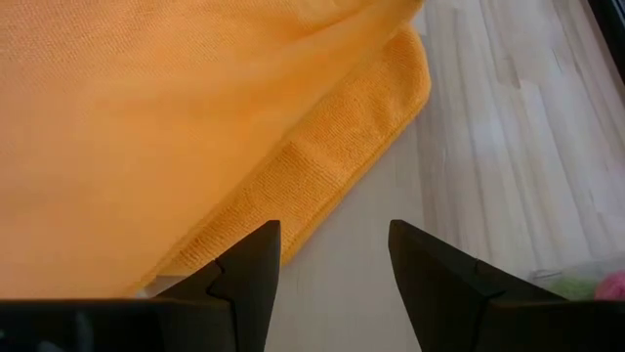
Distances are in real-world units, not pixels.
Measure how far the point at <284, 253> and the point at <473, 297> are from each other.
roughly 11.0 cm
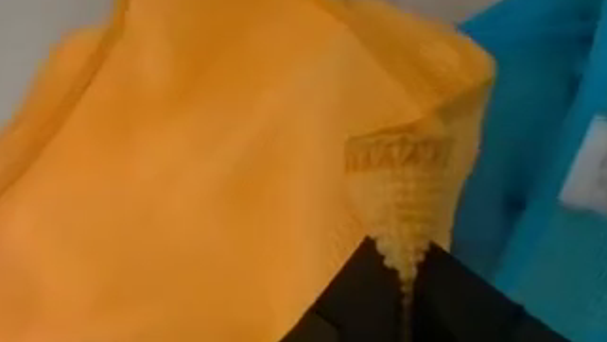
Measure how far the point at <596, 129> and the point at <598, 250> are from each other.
roughly 3.2 cm
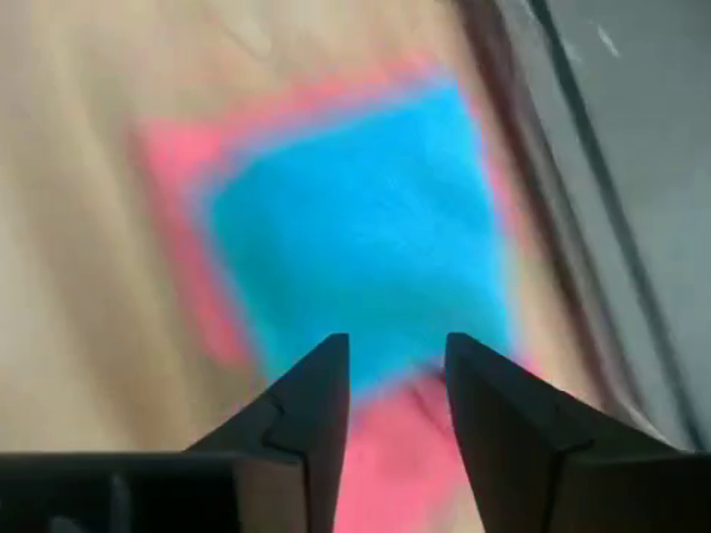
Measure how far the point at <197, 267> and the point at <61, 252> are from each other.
roughly 6.1 cm
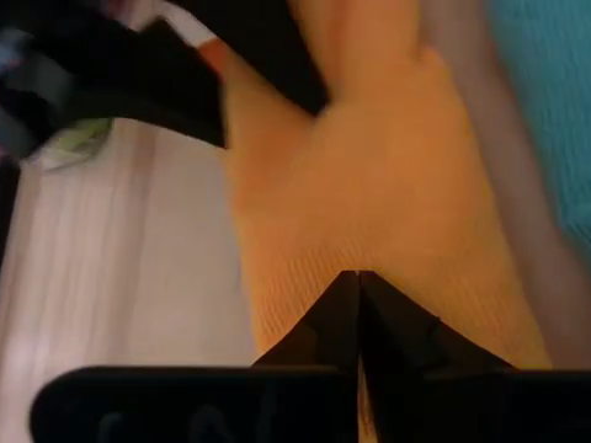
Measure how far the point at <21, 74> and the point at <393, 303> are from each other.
roughly 15.7 cm
